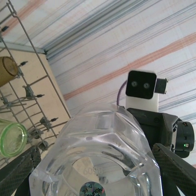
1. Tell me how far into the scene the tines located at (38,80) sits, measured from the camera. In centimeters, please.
59.7 centimeters
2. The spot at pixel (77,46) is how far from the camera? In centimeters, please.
77.6 centimeters
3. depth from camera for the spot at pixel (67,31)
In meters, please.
0.728 meters
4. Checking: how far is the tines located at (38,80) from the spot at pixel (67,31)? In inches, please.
11.3 inches
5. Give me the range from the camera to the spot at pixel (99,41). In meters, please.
0.741 meters
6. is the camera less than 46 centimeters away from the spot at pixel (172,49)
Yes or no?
no
